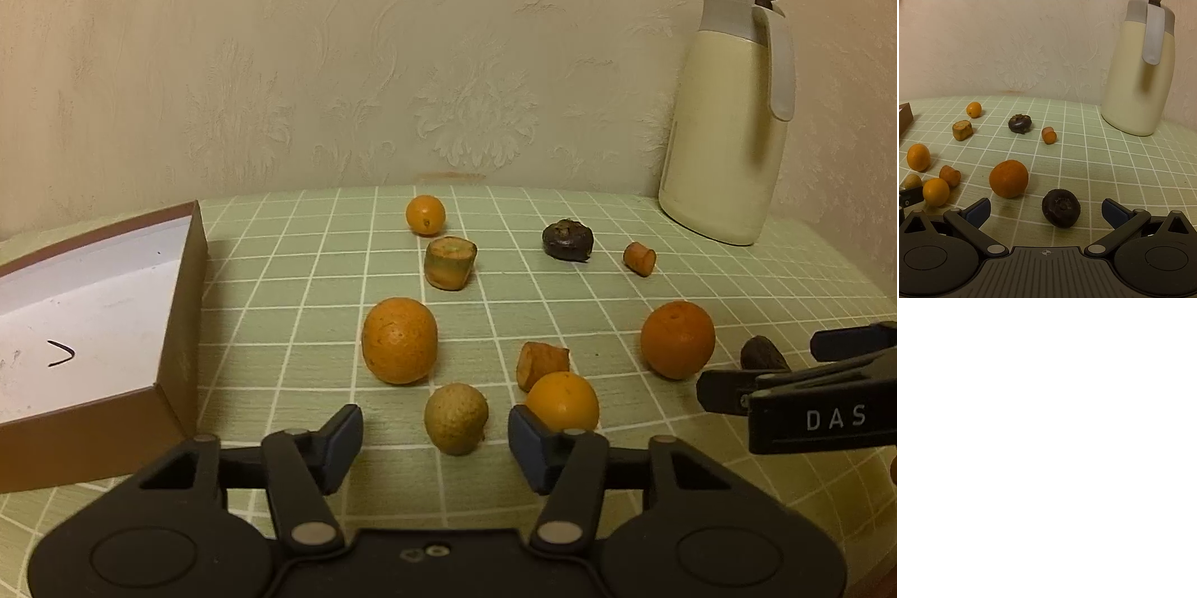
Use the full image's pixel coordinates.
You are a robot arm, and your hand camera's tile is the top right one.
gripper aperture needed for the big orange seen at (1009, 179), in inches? 1.7 inches
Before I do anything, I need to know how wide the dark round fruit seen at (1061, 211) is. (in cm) That'd be about 4.0 centimeters.
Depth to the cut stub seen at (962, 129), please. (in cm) I'd say 25.1 centimeters.
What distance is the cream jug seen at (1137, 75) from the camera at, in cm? Roughly 23.4 centimeters from the viewpoint.
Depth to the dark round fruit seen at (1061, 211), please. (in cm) Around 15.4 centimeters.
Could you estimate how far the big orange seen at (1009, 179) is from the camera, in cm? Depth: 16.8 centimeters.
